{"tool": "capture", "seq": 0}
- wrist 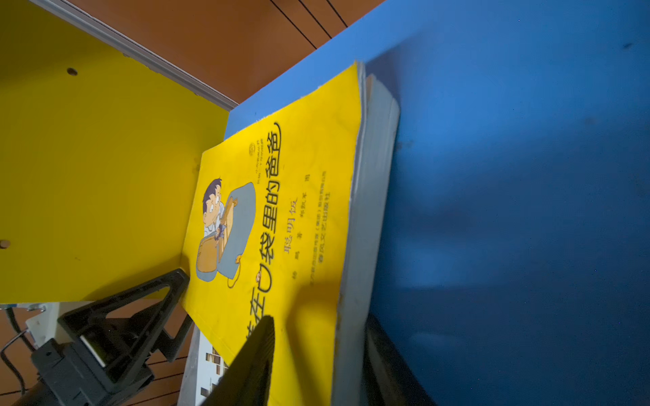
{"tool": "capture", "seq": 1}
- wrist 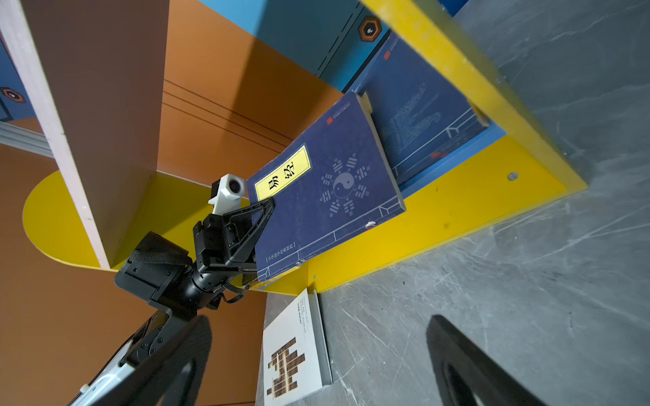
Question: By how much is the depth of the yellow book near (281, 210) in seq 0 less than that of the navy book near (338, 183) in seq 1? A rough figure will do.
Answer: 105 millimetres

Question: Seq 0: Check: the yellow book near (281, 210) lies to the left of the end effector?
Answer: yes

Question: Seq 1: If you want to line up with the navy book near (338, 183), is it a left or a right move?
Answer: right

